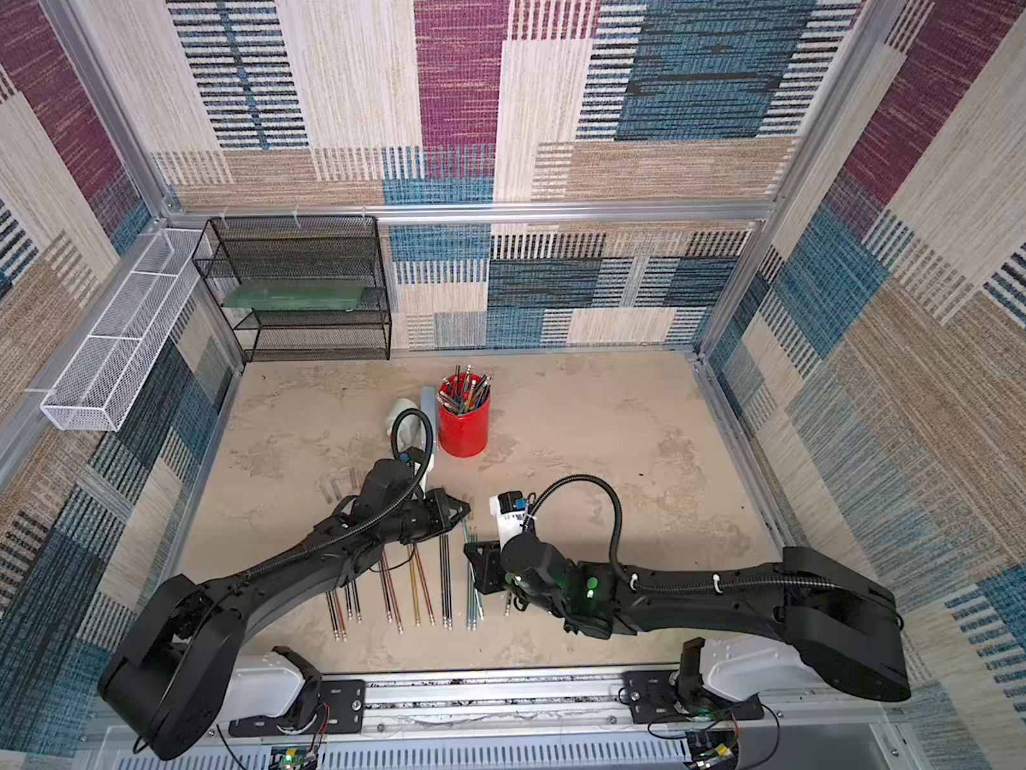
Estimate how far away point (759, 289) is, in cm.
105.2
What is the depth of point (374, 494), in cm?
66.1
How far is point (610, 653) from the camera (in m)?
0.798
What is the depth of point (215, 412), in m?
1.167
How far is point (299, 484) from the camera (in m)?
1.019
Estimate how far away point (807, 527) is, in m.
0.928
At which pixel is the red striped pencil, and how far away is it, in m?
(340, 620), 0.831 m
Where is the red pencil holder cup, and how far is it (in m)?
(463, 398), 0.964 m
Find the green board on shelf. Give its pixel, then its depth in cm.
(251, 294), 100.1 cm
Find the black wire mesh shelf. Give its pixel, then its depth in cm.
(290, 289), 99.4 cm
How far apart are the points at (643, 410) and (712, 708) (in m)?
0.617
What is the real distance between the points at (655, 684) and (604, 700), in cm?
8.3
